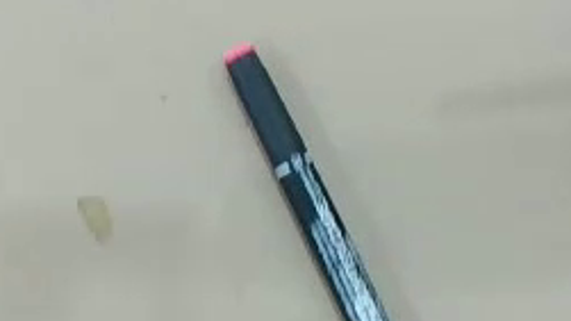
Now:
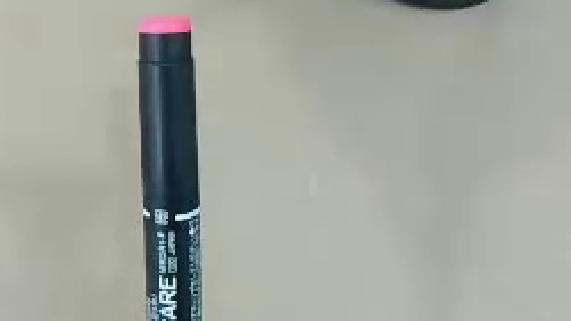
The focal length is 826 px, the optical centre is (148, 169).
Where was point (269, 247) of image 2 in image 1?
out of view
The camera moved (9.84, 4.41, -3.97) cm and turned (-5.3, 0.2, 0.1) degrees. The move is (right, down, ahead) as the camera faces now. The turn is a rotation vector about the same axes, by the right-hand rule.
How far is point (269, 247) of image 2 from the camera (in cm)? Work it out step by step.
In image 1: out of view, so can't triangulate
Estimated depth ≈ 25.0 cm
